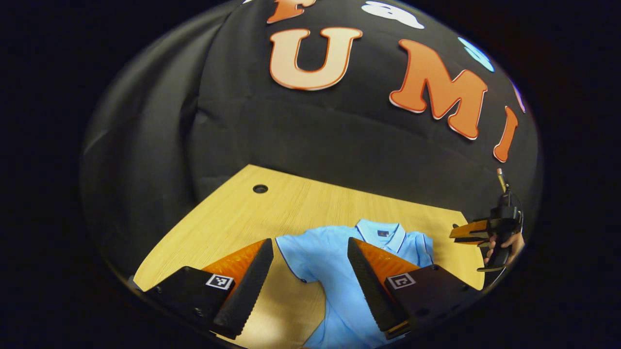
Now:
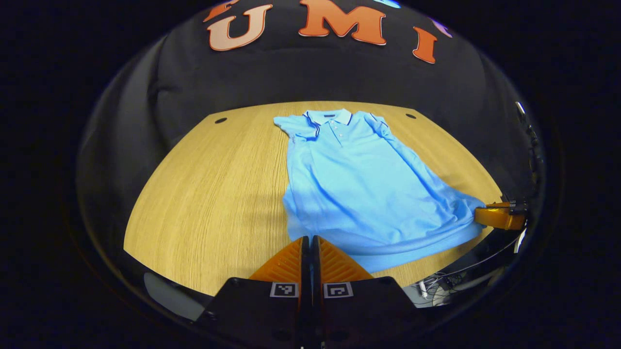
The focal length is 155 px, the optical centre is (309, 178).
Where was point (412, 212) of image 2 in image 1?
out of view
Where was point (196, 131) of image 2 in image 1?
[228, 189]
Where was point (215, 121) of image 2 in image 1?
[255, 185]
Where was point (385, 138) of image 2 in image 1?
hidden
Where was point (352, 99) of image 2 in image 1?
[408, 197]
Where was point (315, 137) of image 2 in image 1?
hidden
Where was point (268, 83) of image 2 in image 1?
[327, 158]
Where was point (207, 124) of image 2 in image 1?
[243, 183]
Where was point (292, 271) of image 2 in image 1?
on the gripper
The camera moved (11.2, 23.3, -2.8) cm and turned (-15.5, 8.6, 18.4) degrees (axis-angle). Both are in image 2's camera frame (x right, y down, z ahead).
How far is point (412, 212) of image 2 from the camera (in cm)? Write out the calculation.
In image 1: out of view, so can't triangulate
Depth by eye ≈ 22.5 cm
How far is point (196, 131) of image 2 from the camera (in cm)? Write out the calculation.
In image 1: (228, 189)
Lens distortion: too large to triangulate
Depth by eye ≈ 48.3 cm
